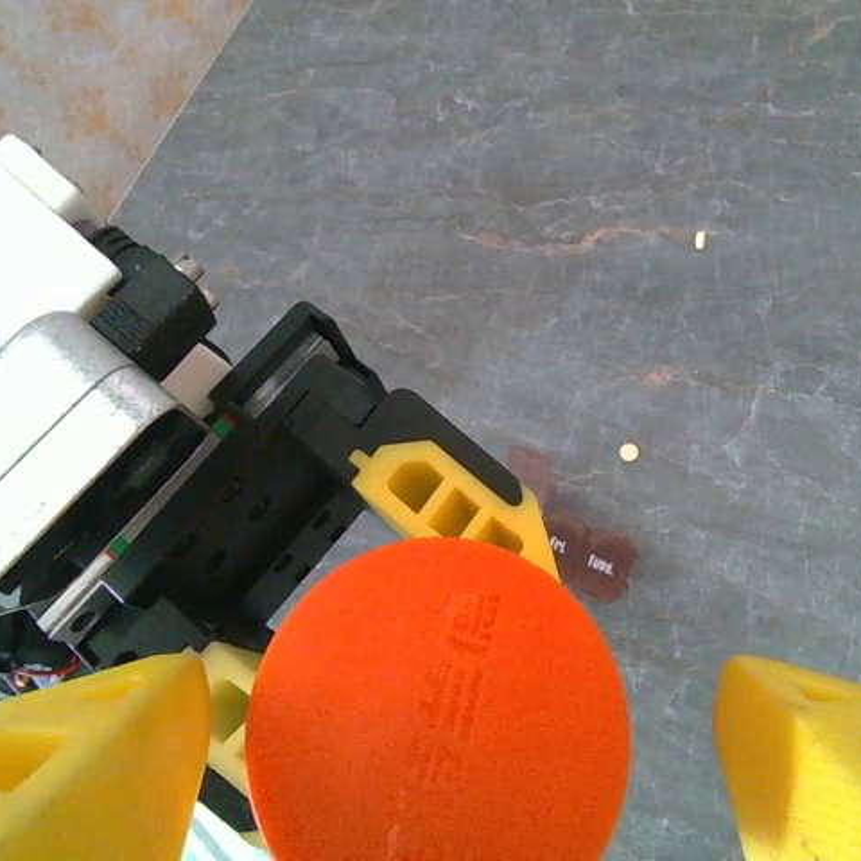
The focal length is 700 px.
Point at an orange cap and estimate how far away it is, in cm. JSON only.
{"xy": [440, 718], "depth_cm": 8.4}
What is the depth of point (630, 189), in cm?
48.9
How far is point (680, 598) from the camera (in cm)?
41.2
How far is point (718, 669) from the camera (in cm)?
39.6
